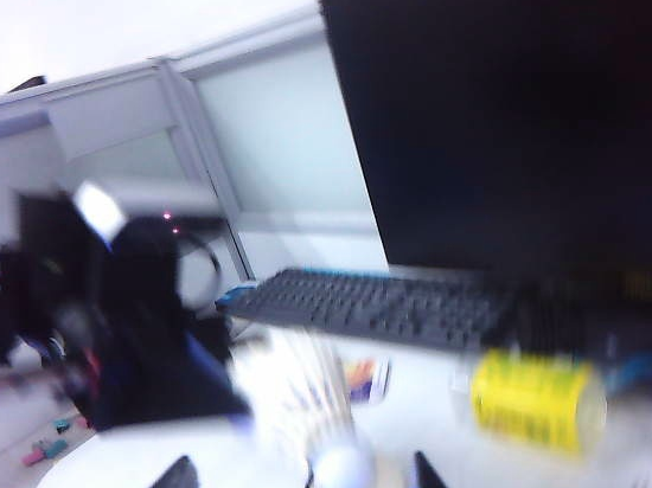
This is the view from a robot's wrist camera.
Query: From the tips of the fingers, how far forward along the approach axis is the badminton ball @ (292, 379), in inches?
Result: ~4.7in
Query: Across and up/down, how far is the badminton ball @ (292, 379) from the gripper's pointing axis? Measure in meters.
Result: 0.024m left, 0.101m down
